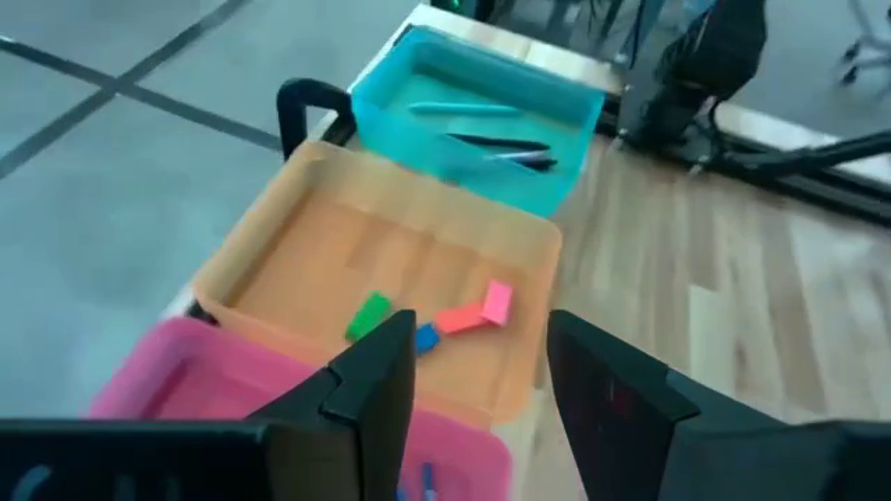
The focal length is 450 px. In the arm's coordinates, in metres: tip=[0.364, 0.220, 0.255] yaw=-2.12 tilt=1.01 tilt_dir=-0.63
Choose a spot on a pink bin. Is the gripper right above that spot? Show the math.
Pink bin: pixel (196, 375)
Spot straight below the gripper: below the image
Gap right in the image ≈ -0.176 m
Gap up in the image ≈ 0.086 m
Image right, in the arm's axes = (cos(yaw), sin(yaw)) = (cos(-2.12), sin(-2.12)) = (-0.522, -0.853)
Image up, in the arm's axes = (-sin(yaw), cos(yaw)) = (0.853, -0.522)
Move = gap right · image right + gap up · image up = -0.176 · (-0.522, -0.853) + 0.086 · (0.853, -0.522) = (0.165, 0.105) m
Goal = tip + move = (0.364, 0.220) + (0.165, 0.105) = (0.529, 0.325) m
Distance to move = √(0.165² + 0.105²) = 0.196 m
Lined up (within 0.02 m)? 0.196 ≥ 0.02, so no
